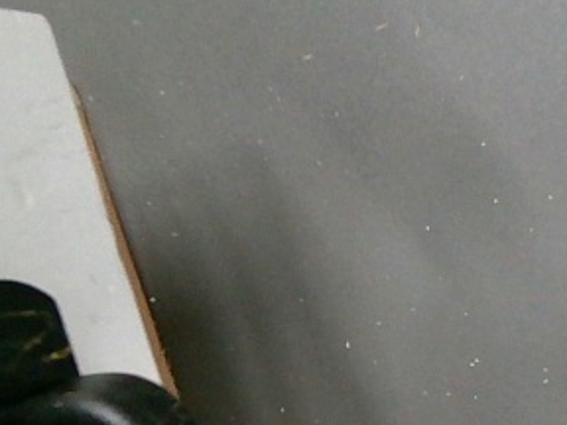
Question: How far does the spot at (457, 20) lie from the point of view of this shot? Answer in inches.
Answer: 9.6

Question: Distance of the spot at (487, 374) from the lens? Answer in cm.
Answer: 25.6

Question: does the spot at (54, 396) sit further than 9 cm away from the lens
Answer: Yep

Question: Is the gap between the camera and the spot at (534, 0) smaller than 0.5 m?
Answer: Yep

